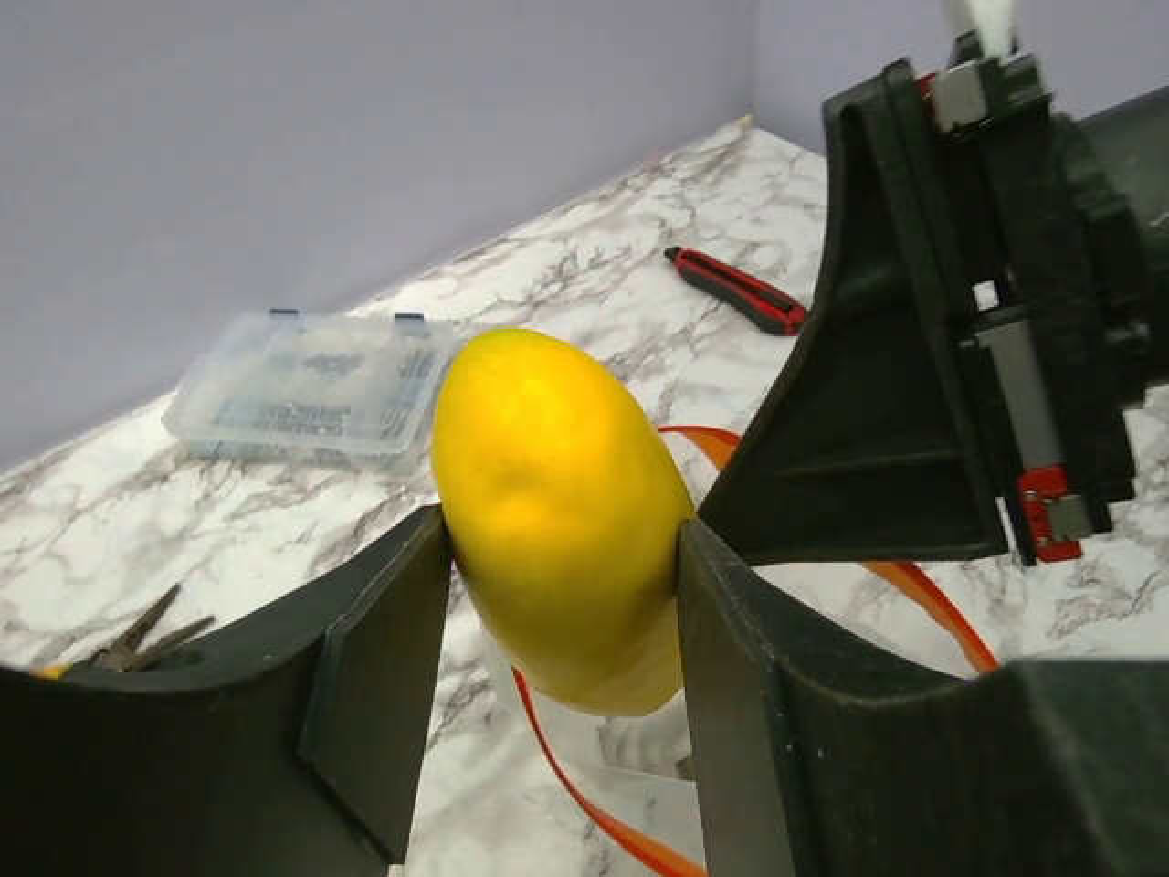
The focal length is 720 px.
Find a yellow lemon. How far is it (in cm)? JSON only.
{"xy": [558, 514], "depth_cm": 13.0}
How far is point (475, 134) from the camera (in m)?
0.667
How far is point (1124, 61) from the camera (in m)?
0.554
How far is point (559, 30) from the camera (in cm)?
65.6
